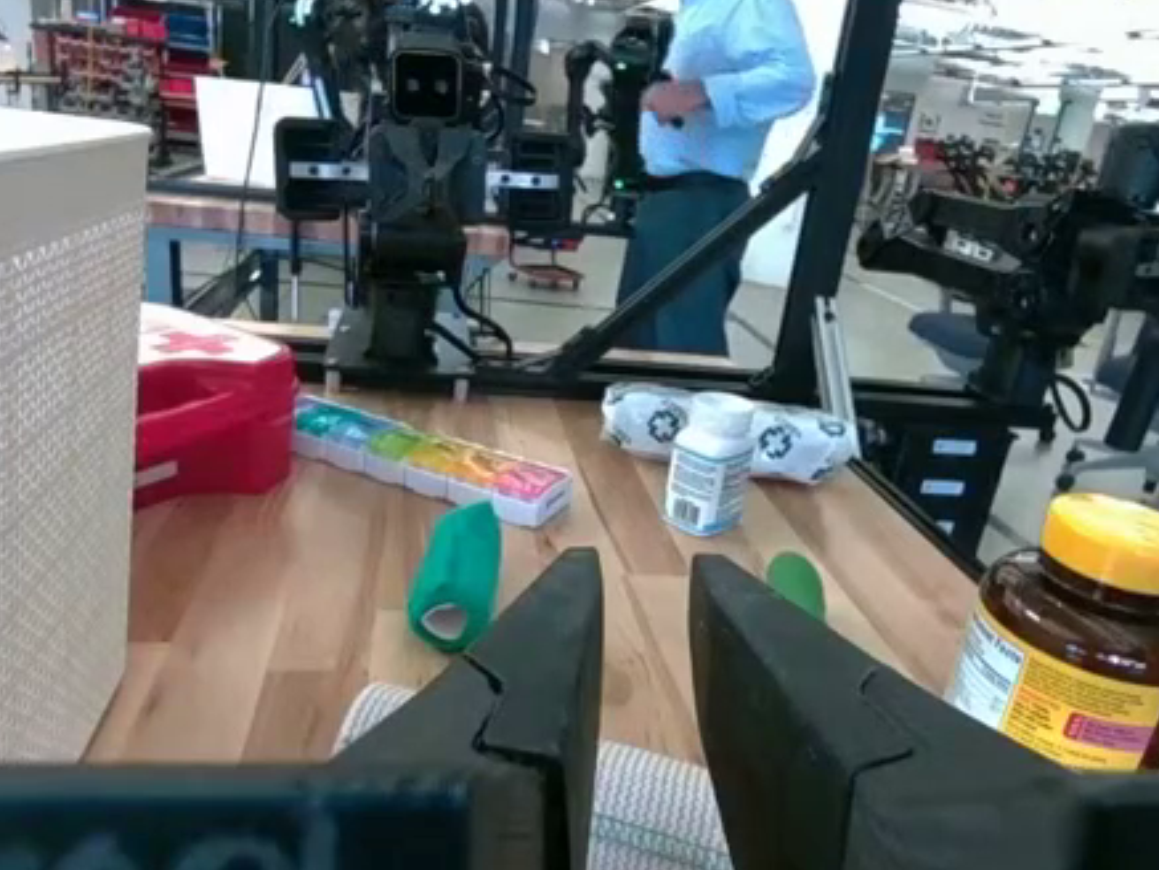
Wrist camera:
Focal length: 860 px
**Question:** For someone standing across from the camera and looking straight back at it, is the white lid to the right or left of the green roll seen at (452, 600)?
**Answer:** left

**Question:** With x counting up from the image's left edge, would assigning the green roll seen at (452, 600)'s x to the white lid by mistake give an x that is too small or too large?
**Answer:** too small

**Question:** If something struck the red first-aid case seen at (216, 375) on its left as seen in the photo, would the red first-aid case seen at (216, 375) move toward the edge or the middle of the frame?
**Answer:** the middle

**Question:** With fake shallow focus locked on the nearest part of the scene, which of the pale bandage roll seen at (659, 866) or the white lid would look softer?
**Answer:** the white lid

